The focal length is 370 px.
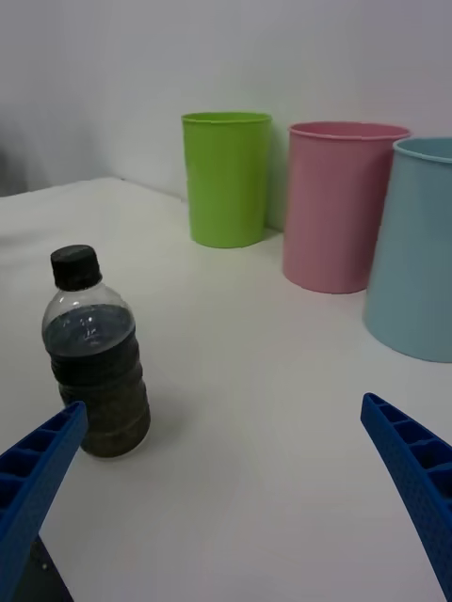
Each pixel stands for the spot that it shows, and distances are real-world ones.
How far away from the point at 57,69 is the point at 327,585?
1457 millimetres

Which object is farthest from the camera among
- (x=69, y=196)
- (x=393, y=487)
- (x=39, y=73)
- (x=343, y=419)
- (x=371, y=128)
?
(x=39, y=73)

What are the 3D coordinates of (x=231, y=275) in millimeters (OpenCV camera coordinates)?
(15, -48, 620)

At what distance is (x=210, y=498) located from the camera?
29.4cm

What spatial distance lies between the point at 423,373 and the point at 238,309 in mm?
243

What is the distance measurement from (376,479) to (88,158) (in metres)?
1.300

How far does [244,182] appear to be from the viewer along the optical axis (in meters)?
0.652

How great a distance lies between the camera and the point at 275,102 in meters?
0.673

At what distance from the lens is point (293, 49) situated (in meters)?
0.609

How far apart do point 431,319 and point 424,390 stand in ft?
0.260

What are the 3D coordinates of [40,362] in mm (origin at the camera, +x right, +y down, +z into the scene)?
(-213, 69, 433)

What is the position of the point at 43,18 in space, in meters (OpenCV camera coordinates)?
(-0.543, -0.871, 1.116)

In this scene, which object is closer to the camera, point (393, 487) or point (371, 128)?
point (393, 487)

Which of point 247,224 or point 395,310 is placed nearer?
point 395,310

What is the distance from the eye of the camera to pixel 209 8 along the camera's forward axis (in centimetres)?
69.1

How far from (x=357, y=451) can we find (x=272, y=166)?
573mm

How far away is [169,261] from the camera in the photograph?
0.664 metres

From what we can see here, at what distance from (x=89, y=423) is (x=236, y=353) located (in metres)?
0.199

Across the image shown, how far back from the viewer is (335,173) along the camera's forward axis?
472 millimetres

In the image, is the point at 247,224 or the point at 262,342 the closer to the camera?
the point at 262,342

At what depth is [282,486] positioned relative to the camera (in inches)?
11.86

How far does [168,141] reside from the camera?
0.932m

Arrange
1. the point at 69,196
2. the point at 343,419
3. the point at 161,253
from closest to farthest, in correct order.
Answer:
the point at 343,419 < the point at 161,253 < the point at 69,196
